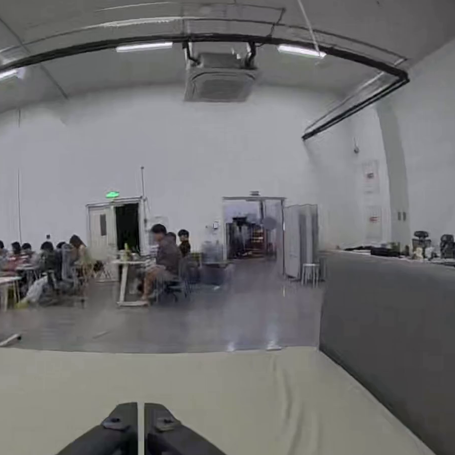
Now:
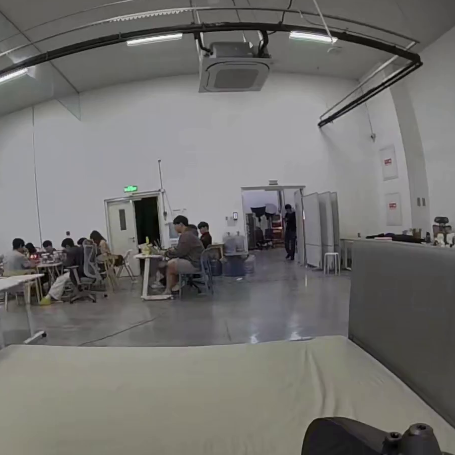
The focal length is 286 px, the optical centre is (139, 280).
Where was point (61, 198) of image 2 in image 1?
[42, 201]
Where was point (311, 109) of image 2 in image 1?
[295, 121]
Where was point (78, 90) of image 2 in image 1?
[66, 94]
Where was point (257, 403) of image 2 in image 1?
[222, 411]
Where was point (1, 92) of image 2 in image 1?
out of view
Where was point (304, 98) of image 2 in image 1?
[288, 110]
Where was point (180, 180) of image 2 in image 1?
[161, 188]
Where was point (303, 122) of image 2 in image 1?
[287, 134]
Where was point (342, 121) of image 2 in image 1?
[326, 134]
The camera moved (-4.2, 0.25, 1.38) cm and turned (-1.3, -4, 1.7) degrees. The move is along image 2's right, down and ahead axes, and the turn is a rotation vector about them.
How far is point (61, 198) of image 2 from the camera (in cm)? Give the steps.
In image 1: (42, 201)
Lens distortion: too large to triangulate
Estimated depth ≈ 743.2 cm
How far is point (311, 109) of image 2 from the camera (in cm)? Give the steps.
In image 1: (295, 121)
Lens distortion: too large to triangulate
Estimated depth ≈ 575.6 cm
